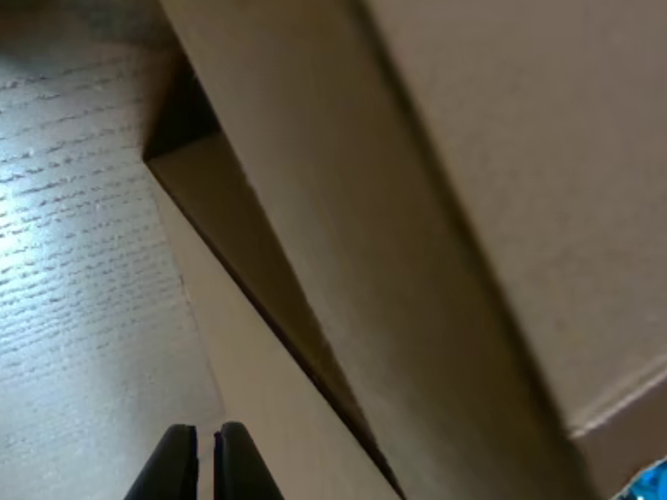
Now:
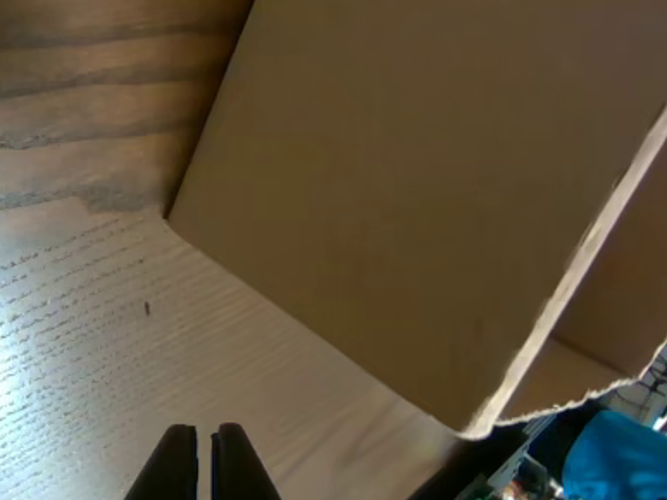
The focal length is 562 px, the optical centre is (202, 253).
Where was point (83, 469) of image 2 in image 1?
[72, 369]
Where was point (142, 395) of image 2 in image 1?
[149, 295]
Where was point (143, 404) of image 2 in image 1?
[150, 305]
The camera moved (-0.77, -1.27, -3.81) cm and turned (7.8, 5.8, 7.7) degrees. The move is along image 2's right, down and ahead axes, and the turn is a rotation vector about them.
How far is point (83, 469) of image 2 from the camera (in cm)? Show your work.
Same point in image 1: (72, 369)
Lens distortion: small
With the camera's turn undone = (72, 369) rotated by (-7.8, -5.8, -7.7) degrees = (27, 478)
Parallax in x = 27 − 83 = -56 px
Pixels from centre = 27 − 202 = -175 px
Depth = (focal length × move right − pixels from centre × move ahead) / parallax = (562 × (-0.77) − (-175) × (-3.81)) / (-56) = (-432.74 − 666.75) / (-56) = -1099.49 / (-56) = 19.6 cm
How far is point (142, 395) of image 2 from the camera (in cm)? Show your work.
Same point in image 1: (149, 295)
Lens distortion: small
With the camera's turn undone = (149, 295) rotated by (-7.8, -5.8, -7.7) degrees = (101, 385)
Parallax in x = 101 − 142 = -41 px
Pixels from centre = 101 − 202 = -101 px
Depth = (focal length × move right − pixels from centre × move ahead) / parallax = (562 × (-0.77) − (-101) × (-3.81)) / (-41) = (-432.74 − 384.81) / (-41) = -817.55 / (-41) = 19.9 cm
